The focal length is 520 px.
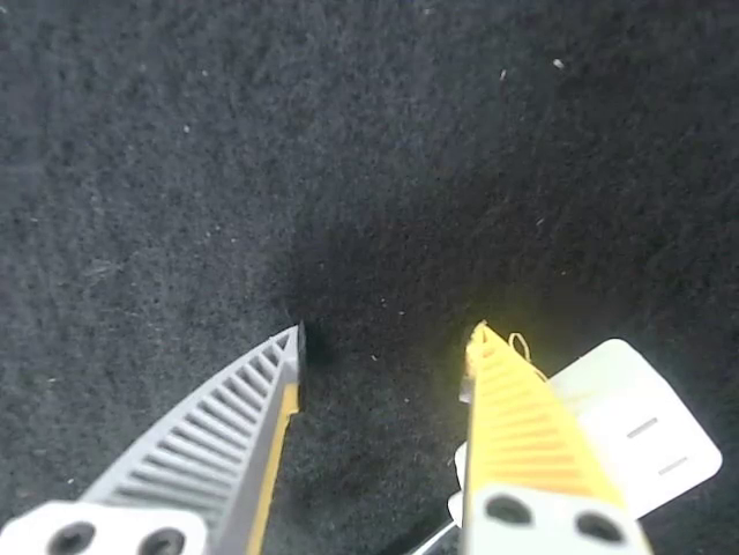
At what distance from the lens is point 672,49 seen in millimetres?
104

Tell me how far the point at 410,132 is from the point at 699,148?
6.0 cm

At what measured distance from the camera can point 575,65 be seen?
0.344 ft

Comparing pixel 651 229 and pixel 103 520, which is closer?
pixel 103 520

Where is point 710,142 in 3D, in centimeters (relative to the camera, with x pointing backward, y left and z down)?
(-10.9, -7.4, -2.6)

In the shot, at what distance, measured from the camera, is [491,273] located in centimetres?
11.9

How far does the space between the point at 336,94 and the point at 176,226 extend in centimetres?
4.5

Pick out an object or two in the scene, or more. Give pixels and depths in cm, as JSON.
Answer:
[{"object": "slotted socket", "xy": [640, 429], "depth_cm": 10.6}]

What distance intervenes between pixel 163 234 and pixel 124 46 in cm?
3.9

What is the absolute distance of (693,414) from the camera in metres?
0.129

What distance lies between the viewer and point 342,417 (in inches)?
5.15

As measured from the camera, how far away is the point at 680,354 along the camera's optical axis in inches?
4.88

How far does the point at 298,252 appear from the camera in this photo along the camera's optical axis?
0.118 meters

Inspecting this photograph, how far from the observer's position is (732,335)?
0.401ft

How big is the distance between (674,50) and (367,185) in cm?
6.6

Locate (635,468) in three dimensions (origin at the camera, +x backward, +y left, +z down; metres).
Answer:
(-0.106, -0.056, 0.040)

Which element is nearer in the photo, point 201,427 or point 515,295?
point 201,427

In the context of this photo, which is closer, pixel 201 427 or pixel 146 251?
pixel 201 427
